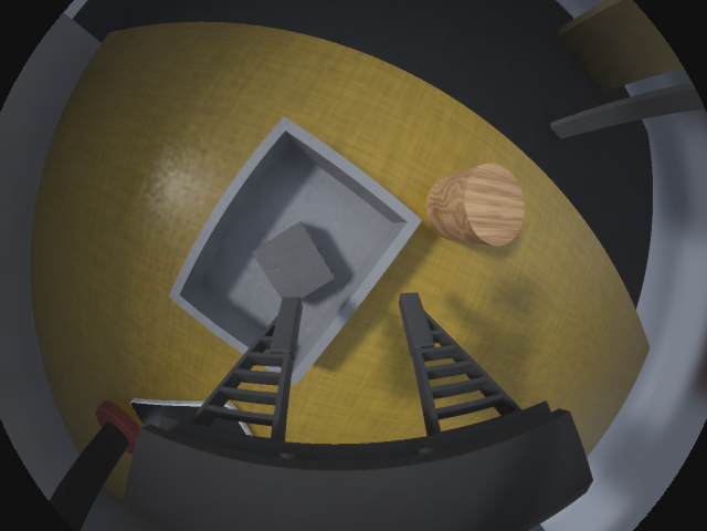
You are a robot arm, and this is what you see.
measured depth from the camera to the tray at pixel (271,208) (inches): 6.3
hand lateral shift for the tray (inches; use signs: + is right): -2.1
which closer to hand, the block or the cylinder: block
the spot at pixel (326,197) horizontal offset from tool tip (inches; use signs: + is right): -0.6
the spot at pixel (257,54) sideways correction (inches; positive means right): -3.0
